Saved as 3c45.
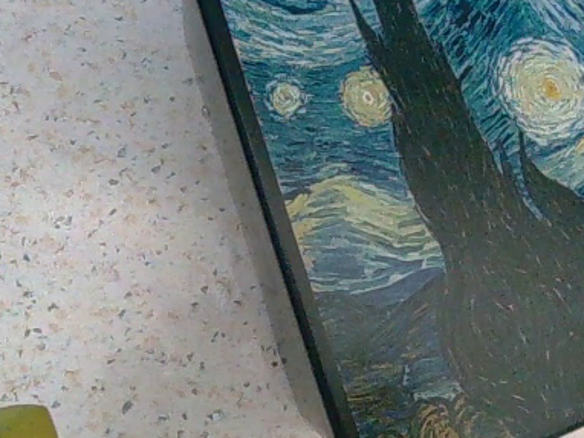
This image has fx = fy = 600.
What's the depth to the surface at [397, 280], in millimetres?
148 mm
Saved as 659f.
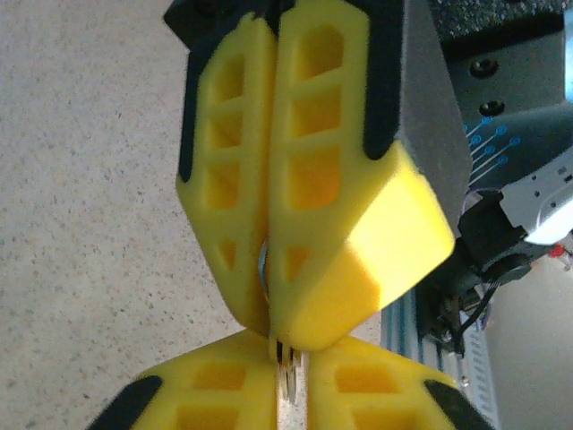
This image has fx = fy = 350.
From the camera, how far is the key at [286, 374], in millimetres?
70 mm
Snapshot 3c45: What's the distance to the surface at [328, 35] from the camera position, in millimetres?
156 mm
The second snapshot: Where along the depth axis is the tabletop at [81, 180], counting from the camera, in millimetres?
304 mm
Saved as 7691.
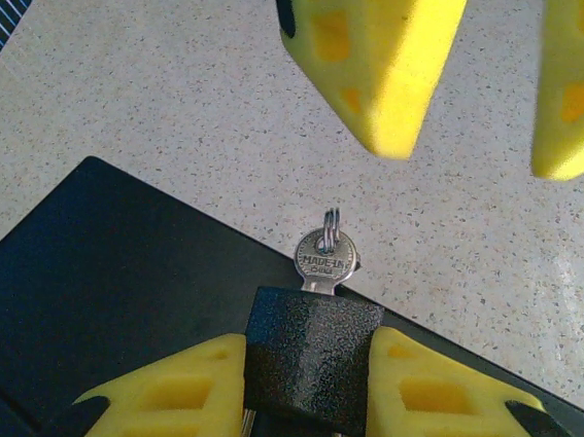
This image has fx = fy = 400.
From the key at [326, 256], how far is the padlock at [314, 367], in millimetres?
30 mm
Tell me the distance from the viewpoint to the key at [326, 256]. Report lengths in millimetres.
106 mm
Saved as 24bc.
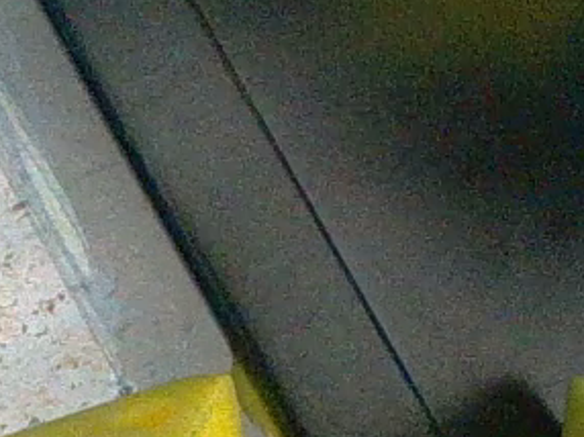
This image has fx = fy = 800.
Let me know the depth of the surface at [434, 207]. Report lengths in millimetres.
93 mm
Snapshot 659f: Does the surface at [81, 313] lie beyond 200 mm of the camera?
yes
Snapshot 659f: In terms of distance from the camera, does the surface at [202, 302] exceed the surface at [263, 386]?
yes
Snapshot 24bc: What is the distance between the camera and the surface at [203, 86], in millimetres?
87 mm
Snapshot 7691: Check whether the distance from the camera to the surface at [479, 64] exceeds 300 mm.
yes
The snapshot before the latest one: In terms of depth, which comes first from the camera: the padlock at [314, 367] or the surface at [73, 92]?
the padlock at [314, 367]
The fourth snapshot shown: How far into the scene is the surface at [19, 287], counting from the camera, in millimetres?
251 mm
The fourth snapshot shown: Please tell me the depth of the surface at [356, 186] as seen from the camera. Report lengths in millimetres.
91 mm
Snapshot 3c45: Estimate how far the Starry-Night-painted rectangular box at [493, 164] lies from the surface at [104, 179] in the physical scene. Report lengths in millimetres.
142 mm
